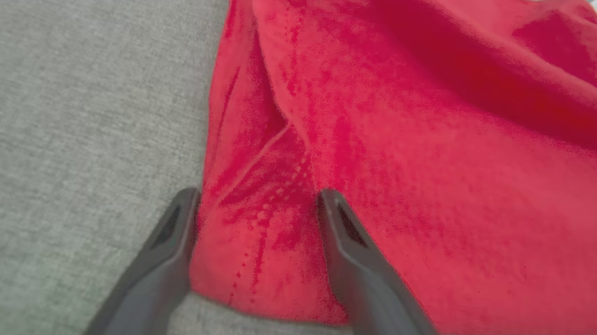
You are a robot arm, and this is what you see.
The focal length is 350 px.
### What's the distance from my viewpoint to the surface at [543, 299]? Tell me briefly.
The surface at [543, 299] has a depth from the camera of 10.9 cm.

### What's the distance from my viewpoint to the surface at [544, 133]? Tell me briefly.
The surface at [544, 133] has a depth from the camera of 15.4 cm.

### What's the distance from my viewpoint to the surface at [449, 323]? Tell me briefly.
The surface at [449, 323] has a depth from the camera of 9.8 cm.

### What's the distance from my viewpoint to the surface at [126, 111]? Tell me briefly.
The surface at [126, 111] has a depth from the camera of 10.7 cm.

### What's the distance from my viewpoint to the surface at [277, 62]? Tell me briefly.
The surface at [277, 62] has a depth from the camera of 12.8 cm.

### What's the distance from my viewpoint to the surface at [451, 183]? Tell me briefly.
The surface at [451, 183] has a depth from the camera of 12.3 cm.

